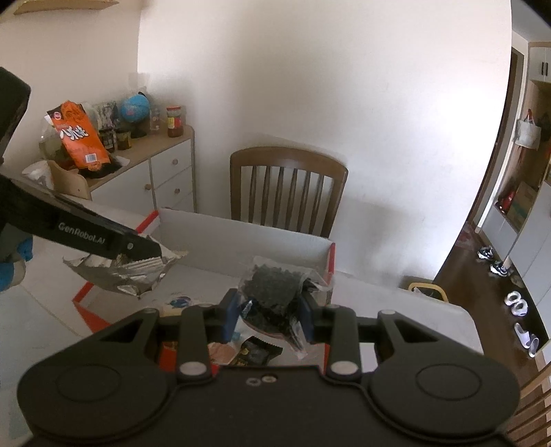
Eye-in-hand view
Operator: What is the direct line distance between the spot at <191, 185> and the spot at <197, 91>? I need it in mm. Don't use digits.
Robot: four hundred fifty-two millimetres
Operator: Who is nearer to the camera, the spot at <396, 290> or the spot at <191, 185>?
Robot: the spot at <396, 290>
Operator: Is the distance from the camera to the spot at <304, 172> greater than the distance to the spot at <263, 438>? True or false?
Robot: true
